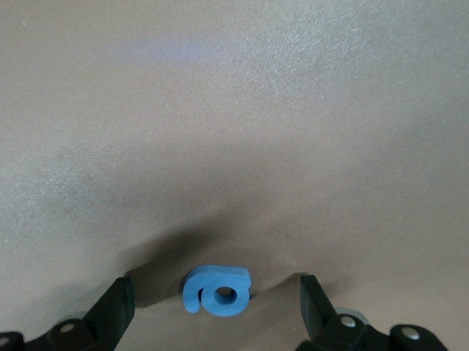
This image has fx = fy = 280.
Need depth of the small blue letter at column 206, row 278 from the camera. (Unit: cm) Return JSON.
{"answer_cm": 13.8}
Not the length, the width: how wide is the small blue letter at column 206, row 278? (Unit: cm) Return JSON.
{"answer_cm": 3.2}
